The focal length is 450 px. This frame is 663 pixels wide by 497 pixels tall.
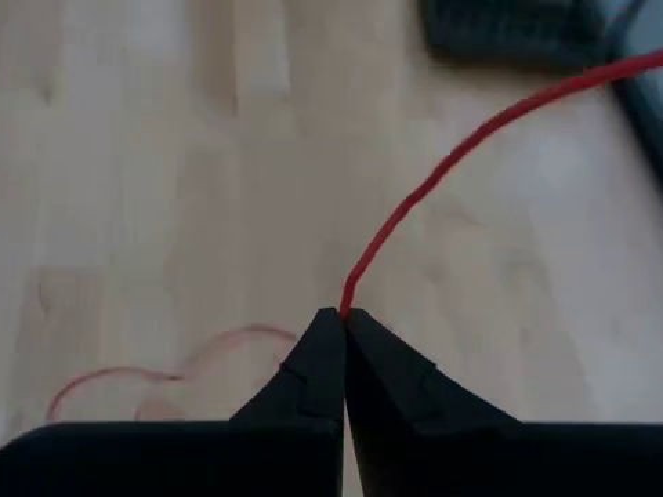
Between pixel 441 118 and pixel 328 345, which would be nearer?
pixel 328 345

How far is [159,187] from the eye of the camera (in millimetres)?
292

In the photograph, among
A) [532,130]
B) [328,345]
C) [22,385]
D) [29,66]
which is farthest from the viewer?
[532,130]

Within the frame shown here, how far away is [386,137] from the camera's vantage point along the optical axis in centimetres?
35.1

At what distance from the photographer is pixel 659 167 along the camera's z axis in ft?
1.289

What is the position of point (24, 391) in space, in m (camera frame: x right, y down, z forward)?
(-0.164, 0.076, 0.225)

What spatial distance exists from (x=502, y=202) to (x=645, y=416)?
0.549ft

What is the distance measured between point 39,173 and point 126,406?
0.531 feet

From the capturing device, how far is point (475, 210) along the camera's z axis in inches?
13.36

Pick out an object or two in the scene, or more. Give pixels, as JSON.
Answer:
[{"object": "cord", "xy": [348, 297]}]

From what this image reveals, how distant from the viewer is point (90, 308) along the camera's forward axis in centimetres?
25.0

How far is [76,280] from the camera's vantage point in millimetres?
255

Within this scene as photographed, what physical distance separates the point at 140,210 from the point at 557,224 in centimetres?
30.1

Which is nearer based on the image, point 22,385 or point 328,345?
point 328,345

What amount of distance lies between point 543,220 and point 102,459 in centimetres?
36.4

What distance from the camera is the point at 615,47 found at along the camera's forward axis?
42.1 cm

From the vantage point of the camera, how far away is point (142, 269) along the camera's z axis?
0.874 ft

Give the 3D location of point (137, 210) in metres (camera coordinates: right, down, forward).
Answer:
(-0.126, -0.025, 0.281)
